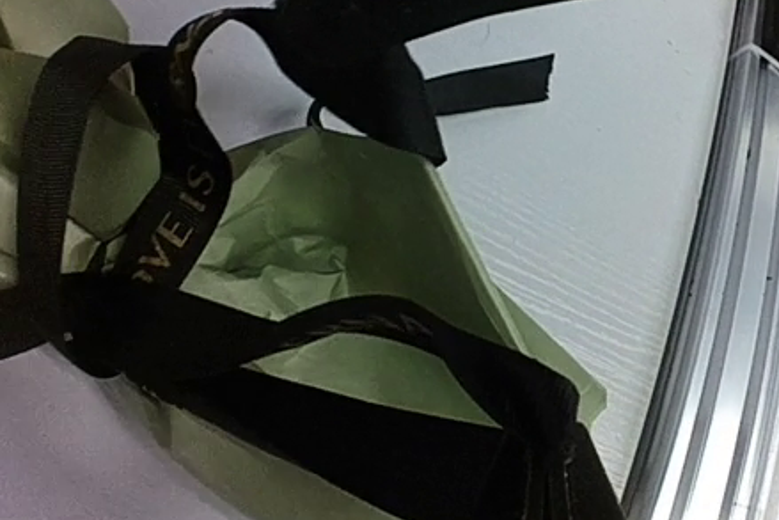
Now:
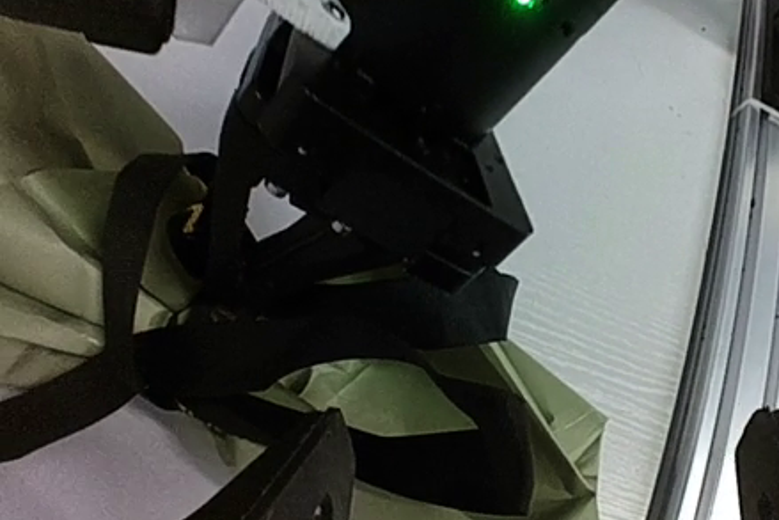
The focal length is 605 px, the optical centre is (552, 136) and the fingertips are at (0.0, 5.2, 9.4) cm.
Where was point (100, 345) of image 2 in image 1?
[10, 279]
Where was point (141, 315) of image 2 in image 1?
[68, 246]
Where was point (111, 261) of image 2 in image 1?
[31, 174]
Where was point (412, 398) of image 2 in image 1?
[390, 364]
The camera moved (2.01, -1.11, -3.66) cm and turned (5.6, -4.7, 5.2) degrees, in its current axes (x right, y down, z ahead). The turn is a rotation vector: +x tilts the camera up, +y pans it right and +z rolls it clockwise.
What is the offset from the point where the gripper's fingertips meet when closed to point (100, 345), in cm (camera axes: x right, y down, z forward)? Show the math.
Match in image 1: (10, 279)
Lens distortion: too large to triangulate
Estimated depth: about 15.9 cm
Right of the camera: about -15.6 cm
Down from the camera: about 7.2 cm
Offset = (right, down, depth) - fingertips = (-15.6, 7.2, 15.9) - (0.0, 5.2, 9.4) = (-15.6, 2.0, 6.5) cm
Is that point where the fingertips would close? no
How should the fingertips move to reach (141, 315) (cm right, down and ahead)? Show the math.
Match in image 1: (68, 246)
Lens distortion: too large to triangulate
Estimated depth: about 16.0 cm
Right of the camera: about -13.4 cm
Down from the camera: about 5.8 cm
Offset = (right, down, depth) - fingertips = (-13.4, 5.8, 16.0) - (0.0, 5.2, 9.4) = (-13.4, 0.6, 6.6) cm
Is that point where the fingertips would close? no
